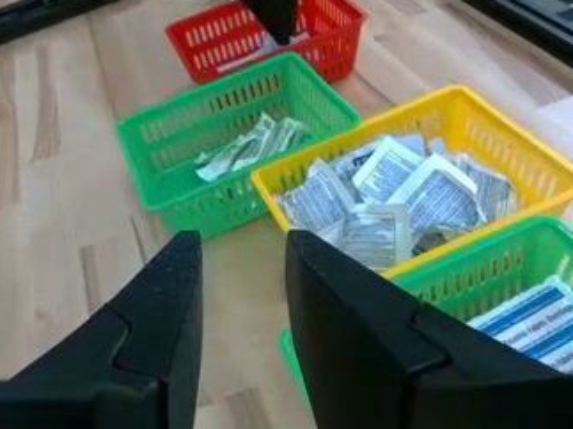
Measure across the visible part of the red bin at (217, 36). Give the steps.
True size ~ 17.1 cm
Edges: (167, 32), (360, 27)
Size in pixels = sqrt((360 - 167)**2 + (32 - 27)**2) = 193 px
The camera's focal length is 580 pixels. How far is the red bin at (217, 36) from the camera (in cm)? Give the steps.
Depth = focal length * true size / size in pixels = 580 * 17.1 / 193 = 51.4 cm
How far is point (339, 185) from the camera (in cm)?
32.6
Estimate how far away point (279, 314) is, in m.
0.338
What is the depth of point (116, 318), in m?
0.072
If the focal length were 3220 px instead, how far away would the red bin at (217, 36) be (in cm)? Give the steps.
Depth = focal length * true size / size in pixels = 3220 * 17.1 / 193 = 285.3 cm
